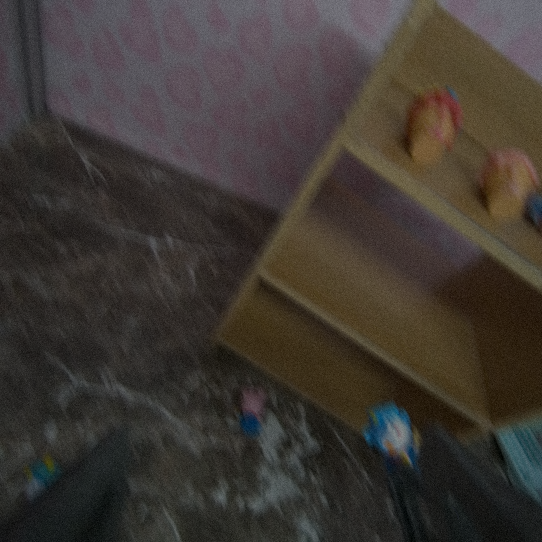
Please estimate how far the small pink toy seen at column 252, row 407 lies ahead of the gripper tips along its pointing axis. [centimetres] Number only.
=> 20.6
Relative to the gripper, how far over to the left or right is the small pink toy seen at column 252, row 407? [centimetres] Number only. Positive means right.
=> -2.9
